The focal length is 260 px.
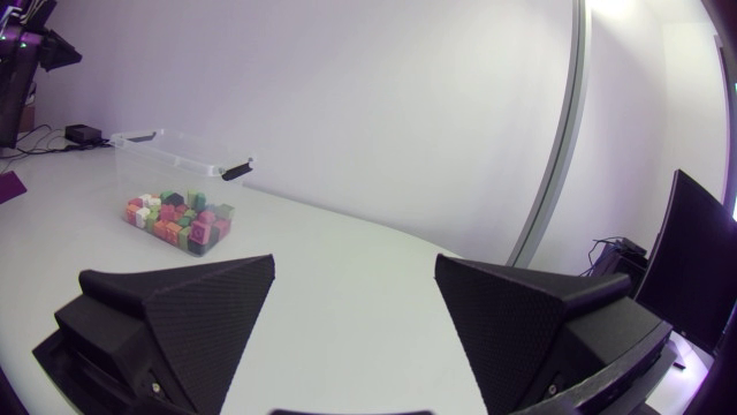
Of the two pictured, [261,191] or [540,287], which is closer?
[540,287]

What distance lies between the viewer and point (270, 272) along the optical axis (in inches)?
3.89

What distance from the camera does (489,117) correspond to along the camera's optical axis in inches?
30.17

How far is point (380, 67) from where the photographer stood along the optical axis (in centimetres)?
72.8

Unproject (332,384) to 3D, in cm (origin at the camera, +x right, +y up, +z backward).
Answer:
(-3.1, -23.0, -25.6)

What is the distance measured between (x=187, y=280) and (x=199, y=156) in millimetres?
557

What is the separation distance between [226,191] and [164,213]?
13.0cm

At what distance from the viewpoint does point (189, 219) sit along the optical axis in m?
0.381

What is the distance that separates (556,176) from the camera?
56.2 centimetres

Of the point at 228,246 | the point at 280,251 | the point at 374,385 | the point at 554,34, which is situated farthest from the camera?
the point at 554,34

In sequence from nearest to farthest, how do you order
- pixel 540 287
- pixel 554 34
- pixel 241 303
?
pixel 540 287
pixel 241 303
pixel 554 34

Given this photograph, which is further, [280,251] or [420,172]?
[420,172]

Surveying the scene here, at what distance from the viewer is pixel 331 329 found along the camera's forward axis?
35.3cm

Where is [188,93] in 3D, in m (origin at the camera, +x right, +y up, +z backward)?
(-0.598, 0.353, -0.734)

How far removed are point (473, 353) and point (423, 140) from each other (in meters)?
0.770

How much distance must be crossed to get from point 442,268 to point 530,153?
93.2 cm

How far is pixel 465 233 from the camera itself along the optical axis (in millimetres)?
874

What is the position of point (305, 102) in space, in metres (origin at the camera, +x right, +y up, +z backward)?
(-0.160, 0.282, -0.756)

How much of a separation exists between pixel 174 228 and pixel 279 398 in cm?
34.0

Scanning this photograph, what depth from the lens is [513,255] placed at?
0.669 m

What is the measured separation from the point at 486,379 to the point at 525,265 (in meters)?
0.731

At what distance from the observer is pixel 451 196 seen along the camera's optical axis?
2.753 ft

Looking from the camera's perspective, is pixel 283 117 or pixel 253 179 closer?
pixel 283 117
